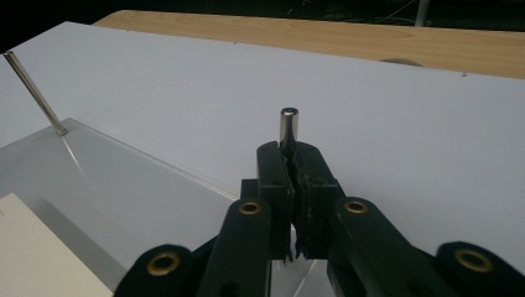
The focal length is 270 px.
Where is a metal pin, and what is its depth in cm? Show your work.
Position in the image: (289, 113)
Edges: (289, 108), (289, 154)
Size in the image = 154 - 108 = 46 px
True size ≈ 1.7 cm
Distance from the camera = focal length · true size / size in the image = 270 · 1.7 / 46 = 10.0 cm
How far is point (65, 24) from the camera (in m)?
0.461
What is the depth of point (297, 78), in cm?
21.5
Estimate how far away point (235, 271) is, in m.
0.050
